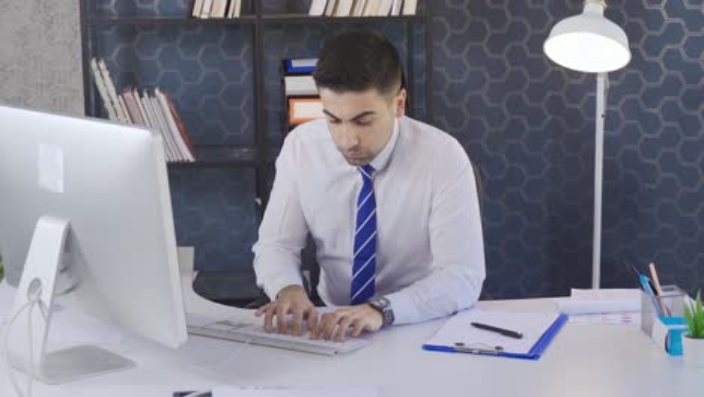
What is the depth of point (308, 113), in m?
3.705
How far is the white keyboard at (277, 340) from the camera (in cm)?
212.9
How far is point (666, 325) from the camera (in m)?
2.127
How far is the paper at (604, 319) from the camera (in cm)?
228.3
